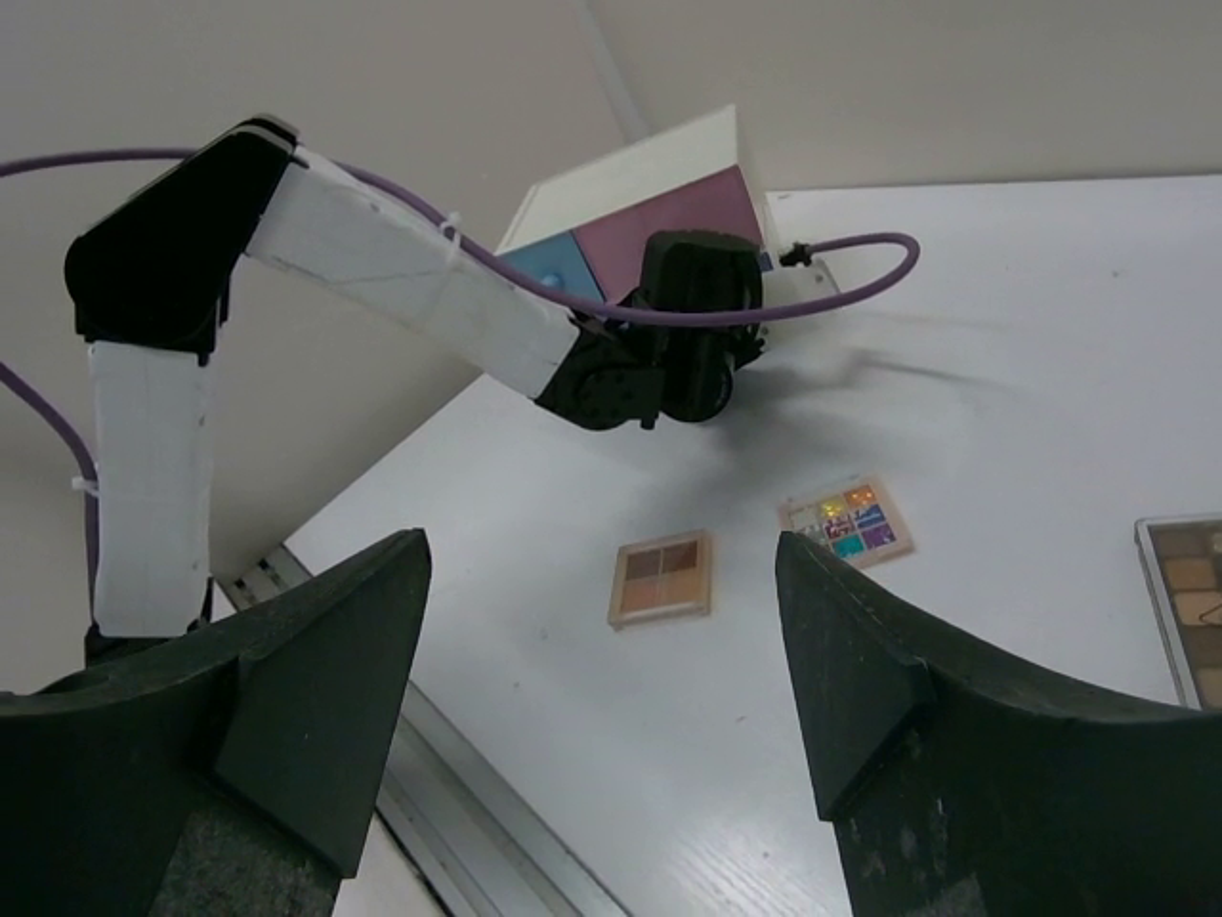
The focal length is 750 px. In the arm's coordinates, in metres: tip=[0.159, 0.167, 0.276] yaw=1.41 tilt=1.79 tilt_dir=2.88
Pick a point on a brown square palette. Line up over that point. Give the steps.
Brown square palette: pixel (1180, 549)
Spot straight below the gripper: below the image
Error right in the image ≈ 0.193 m
Error up in the image ≈ 0.165 m
Image right, in the arm's axes = (cos(yaw), sin(yaw)) = (cos(1.41), sin(1.41)) = (0.160, 0.987)
Image up, in the arm's axes = (-sin(yaw), cos(yaw)) = (-0.987, 0.160)
Move = error right · image right + error up · image up = 0.193 · (0.160, 0.987) + 0.165 · (-0.987, 0.160) = (-0.132, 0.217) m
Target = tip + move = (0.159, 0.167) + (-0.132, 0.217) = (0.027, 0.384) m
Length of the move = √((-0.132)² + 0.217²) = 0.254 m
Already lined up (within 0.02 m)? 0.254 ≥ 0.02, so no
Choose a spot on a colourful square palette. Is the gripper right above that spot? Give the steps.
Colourful square palette: pixel (854, 520)
Spot straight below the gripper: below the image
Error right in the image ≈ 0.047 m
Error up in the image ≈ 0.253 m
Image right, in the arm's axes = (cos(yaw), sin(yaw)) = (cos(1.41), sin(1.41)) = (0.160, 0.987)
Image up, in the arm's axes = (-sin(yaw), cos(yaw)) = (-0.987, 0.160)
Move = error right · image right + error up · image up = 0.047 · (0.160, 0.987) + 0.253 · (-0.987, 0.160) = (-0.242, 0.087) m
Target = tip + move = (0.159, 0.167) + (-0.242, 0.087) = (-0.083, 0.254) m
Length of the move = √((-0.242)² + 0.087²) = 0.257 m
Lined up (within 0.02 m)? 0.257 ≥ 0.02, so no
